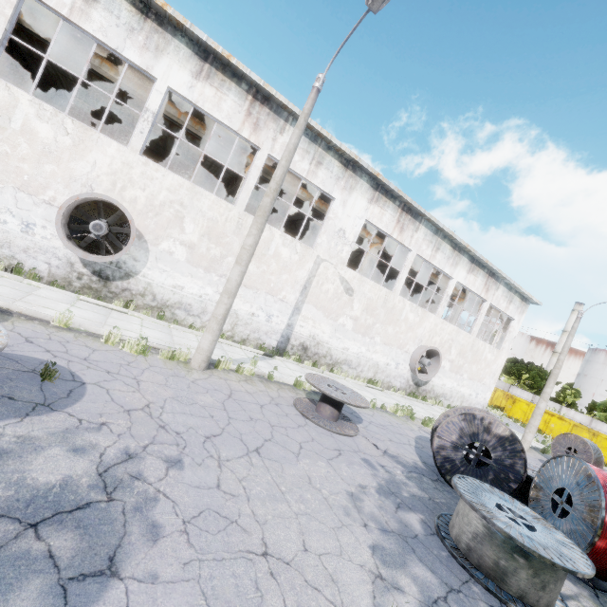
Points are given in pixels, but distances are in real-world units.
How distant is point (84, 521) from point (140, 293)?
32.0 ft

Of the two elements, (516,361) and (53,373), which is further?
(516,361)

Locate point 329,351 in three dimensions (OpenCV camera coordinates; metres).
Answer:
(1.37, 2.52, 15.95)

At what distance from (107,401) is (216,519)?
9.38ft

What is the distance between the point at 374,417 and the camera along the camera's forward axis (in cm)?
1113

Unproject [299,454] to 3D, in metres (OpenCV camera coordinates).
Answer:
(-0.09, 3.05, 6.12)

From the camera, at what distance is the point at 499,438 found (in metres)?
7.47

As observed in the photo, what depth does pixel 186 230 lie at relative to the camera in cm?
1184

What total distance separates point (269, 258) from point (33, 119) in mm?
8790

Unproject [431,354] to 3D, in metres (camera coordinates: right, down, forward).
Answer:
(8.26, 3.29, 19.66)

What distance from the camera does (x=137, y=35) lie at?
10.1m

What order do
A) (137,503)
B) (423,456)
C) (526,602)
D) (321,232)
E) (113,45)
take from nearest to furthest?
(137,503), (526,602), (423,456), (113,45), (321,232)

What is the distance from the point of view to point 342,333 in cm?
1611

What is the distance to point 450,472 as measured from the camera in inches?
304

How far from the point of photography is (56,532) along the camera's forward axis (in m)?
2.80

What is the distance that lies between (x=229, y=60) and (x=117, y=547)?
13832mm

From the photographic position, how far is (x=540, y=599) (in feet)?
14.6

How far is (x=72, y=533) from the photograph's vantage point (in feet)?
9.36

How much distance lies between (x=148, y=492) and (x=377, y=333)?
48.6 ft

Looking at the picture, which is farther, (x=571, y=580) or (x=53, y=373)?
(x=571, y=580)

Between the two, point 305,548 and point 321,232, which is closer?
point 305,548

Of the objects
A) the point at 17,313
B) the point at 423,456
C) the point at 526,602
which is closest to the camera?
the point at 526,602

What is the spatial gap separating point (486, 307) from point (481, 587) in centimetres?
1986
